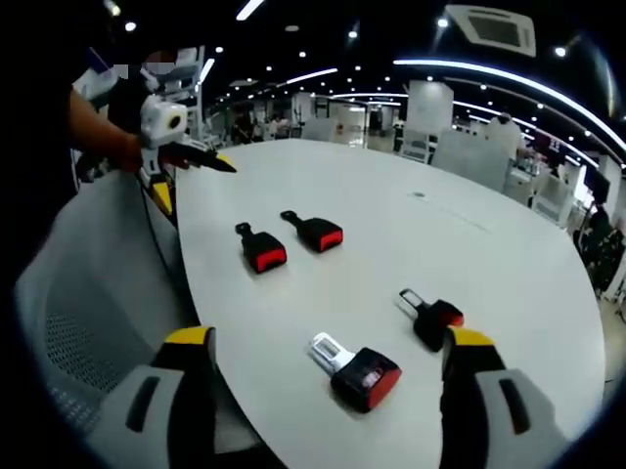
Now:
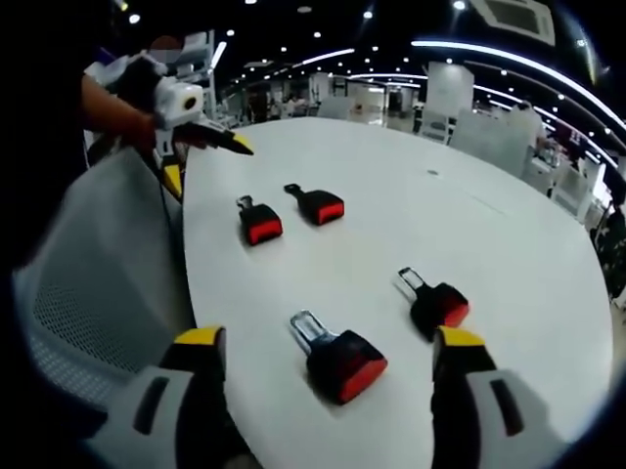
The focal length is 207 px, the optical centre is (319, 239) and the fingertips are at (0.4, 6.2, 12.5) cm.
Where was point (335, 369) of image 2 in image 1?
[359, 382]
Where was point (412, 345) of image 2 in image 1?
[419, 356]
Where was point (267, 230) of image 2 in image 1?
[272, 258]
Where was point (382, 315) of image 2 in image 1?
[388, 333]
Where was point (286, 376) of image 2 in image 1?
[311, 395]
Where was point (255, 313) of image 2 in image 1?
[273, 339]
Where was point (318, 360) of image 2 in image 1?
[340, 376]
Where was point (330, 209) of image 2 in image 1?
[329, 237]
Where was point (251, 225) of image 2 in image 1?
[257, 253]
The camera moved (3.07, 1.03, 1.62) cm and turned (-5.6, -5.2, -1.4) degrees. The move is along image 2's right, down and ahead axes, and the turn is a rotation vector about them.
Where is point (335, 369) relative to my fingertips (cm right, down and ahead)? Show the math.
In image 1: (359, 382)
Lens distortion: too large to triangulate
Estimated depth ≈ 12.1 cm
Right of the camera ≈ 1.1 cm
Down from the camera ≈ 8.9 cm
Offset = (right, down, depth) − fingertips = (1.1, 8.9, 12.1) − (0.4, 6.2, 12.5) = (0.7, 2.7, -0.4) cm
Between the fingers? no
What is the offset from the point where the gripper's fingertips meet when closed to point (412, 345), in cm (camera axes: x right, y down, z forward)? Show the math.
In image 1: (419, 356)
Lens distortion: too large to triangulate
Estimated depth ≈ 15.9 cm
Right of the camera ≈ 8.5 cm
Down from the camera ≈ 9.8 cm
Offset = (right, down, depth) − fingertips = (8.5, 9.8, 15.9) − (0.4, 6.2, 12.5) = (8.1, 3.6, 3.4) cm
Between the fingers? no
